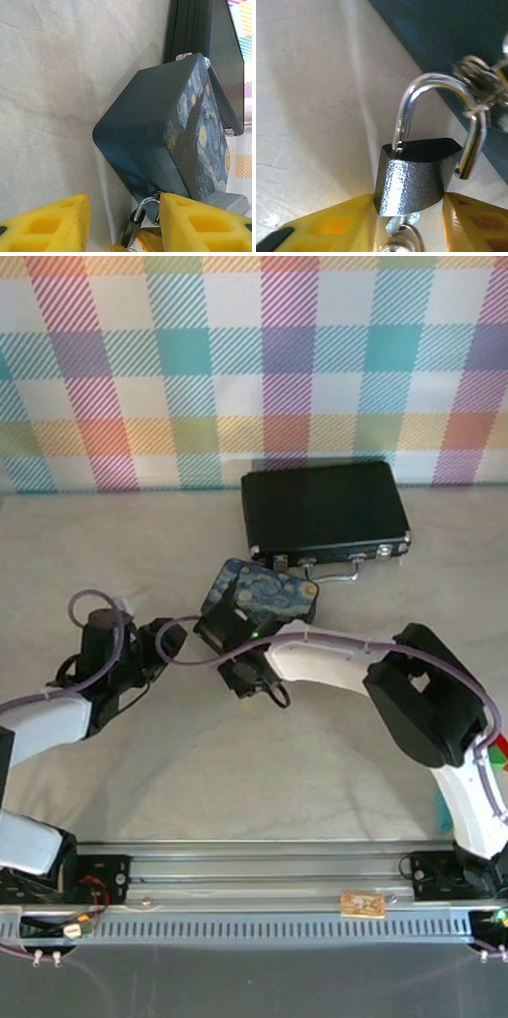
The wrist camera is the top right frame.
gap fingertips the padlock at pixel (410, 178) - 1.1 inches
